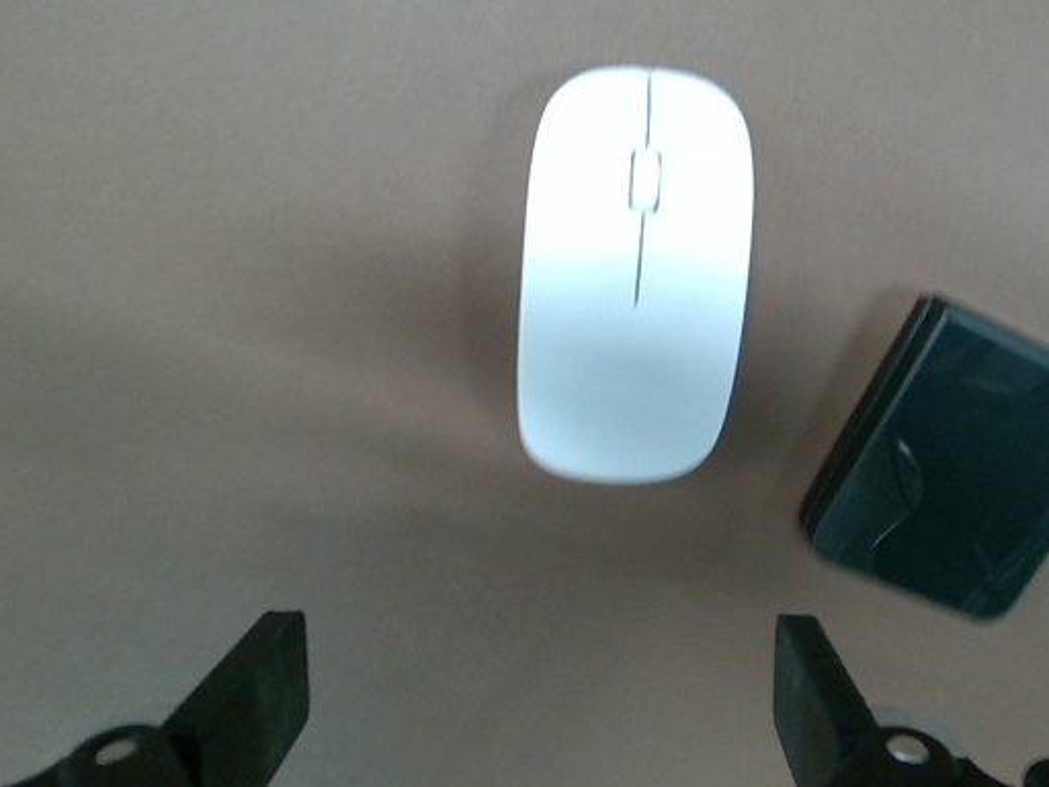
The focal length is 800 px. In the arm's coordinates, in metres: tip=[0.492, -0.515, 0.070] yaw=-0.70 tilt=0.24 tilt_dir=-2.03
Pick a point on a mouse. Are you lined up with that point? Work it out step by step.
Mouse: at (638, 273)
Spot straight below the gripper: (542, 461)
Offset right in the image ≈ 0.027 m
Offset up in the image ≈ 0.059 m
Image right, in the arm's axes = (cos(yaw), sin(yaw)) = (cos(-0.70), sin(-0.70)) = (0.765, -0.644)
Image up, in the arm's axes = (-sin(yaw), cos(yaw)) = (0.644, 0.765)
Move = offset right · image right + offset up · image up = 0.027 · (0.765, -0.644) + 0.059 · (0.644, 0.765) = (0.059, 0.028) m
Target = tip + move = (0.492, -0.515) + (0.059, 0.028) = (0.551, -0.487) m
Length of the move = √(0.059² + 0.028²) = 0.065 m
Lined up (within 0.02 m)? 0.065 ≥ 0.02, so no
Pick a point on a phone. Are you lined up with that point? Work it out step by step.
Phone: at (976, 458)
Spot straight below the gripper: (542, 461)
Offset right in the image ≈ 0.126 m
Offset up in the image ≈ 0.001 m
Image right, in the arm's axes = (cos(yaw), sin(yaw)) = (cos(-0.70), sin(-0.70)) = (0.765, -0.644)
Image up, in the arm's axes = (-sin(yaw), cos(yaw)) = (0.644, 0.765)
Move = offset right · image right + offset up · image up = 0.126 · (0.765, -0.644) + 0.001 · (0.644, 0.765) = (0.097, -0.080) m
Target = tip + move = (0.492, -0.515) + (0.097, -0.080) = (0.589, -0.595) m
Length of the move = √(0.097² + (-0.080)²) = 0.126 m
Lined up (within 0.02 m)? 0.126 ≥ 0.02, so no
